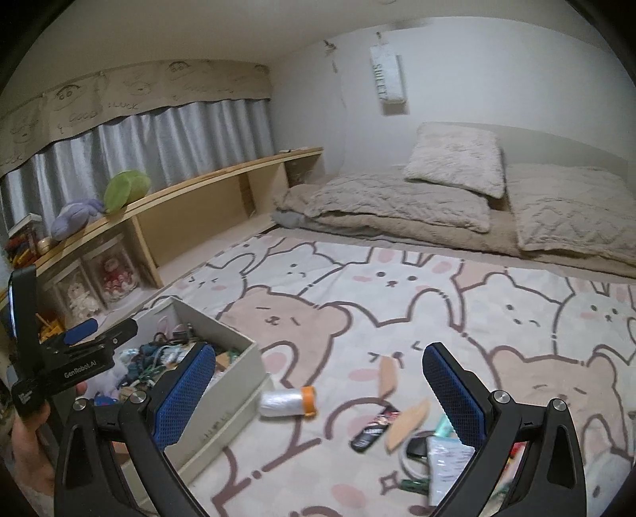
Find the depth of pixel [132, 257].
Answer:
About 62.9cm.
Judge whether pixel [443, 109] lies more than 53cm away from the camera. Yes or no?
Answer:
Yes.
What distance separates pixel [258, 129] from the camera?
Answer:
About 122.0cm.
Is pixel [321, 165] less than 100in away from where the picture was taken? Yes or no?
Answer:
Yes.
